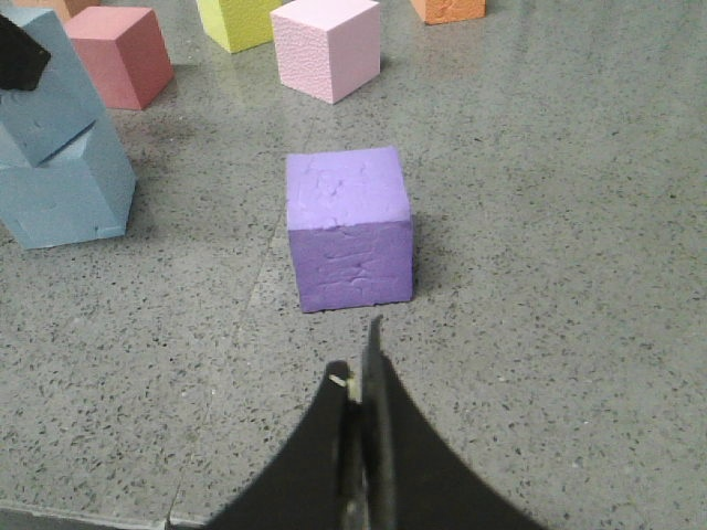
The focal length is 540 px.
Quick sanity check: the point at (30, 28) more than 20 centimeters out from the camera? Answer yes or no.
Answer:
Yes
Please tell me the depth of the point at (499, 194) as seen from the camera. In centimetres, please.
Answer:
Approx. 34.3 centimeters
In this image, which is closer: the point at (359, 350) or the point at (341, 453)?
Answer:
The point at (341, 453)
Is the point at (284, 213) or the point at (235, 347) the nearer one?
Answer:
The point at (235, 347)
Taking depth into account, what's the distance between the point at (499, 194) and the point at (284, 213) (centimetres)?
Answer:
Approx. 13.6 centimeters
what's the real distance the point at (18, 478) to the point at (30, 28)
In centimetres, please.
Answer:
Approx. 21.5 centimeters
how about the point at (18, 478), is it farther than 60 centimeters from the camera
Answer yes or no.
Answer:
No
